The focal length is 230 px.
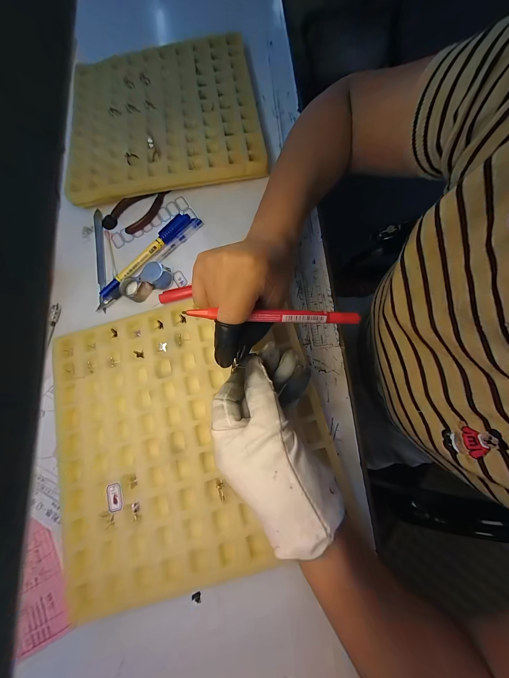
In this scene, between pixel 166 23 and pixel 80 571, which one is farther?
pixel 166 23

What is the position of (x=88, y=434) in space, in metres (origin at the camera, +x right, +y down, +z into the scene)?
(-0.164, 0.094, 0.229)

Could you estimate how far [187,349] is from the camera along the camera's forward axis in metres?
0.25

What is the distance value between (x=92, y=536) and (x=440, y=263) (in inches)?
15.20

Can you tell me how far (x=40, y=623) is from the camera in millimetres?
210

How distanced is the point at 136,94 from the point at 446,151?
1.341 feet

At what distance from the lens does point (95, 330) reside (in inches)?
10.08

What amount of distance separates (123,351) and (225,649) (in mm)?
293

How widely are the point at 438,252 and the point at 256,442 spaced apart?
209 mm

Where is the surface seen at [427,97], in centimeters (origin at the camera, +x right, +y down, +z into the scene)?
(14.2, -19.8, 18.9)

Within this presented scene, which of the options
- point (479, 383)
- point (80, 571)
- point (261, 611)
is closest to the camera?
point (479, 383)

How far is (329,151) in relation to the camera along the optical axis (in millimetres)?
244

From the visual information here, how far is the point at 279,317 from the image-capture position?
6.90 inches

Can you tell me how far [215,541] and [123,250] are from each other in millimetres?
333

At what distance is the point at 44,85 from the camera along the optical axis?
35.5 centimetres

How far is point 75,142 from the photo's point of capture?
0.32 m

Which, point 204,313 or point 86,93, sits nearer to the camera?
point 204,313

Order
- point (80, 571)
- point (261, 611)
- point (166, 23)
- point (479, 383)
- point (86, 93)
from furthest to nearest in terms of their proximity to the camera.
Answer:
point (166, 23) > point (86, 93) > point (261, 611) > point (80, 571) > point (479, 383)

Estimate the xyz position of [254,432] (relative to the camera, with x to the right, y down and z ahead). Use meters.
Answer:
(0.000, 0.061, 0.150)

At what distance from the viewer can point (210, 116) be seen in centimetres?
30.8

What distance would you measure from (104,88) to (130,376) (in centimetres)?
43.2

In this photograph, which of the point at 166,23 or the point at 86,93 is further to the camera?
the point at 166,23

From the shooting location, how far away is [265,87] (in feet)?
1.11
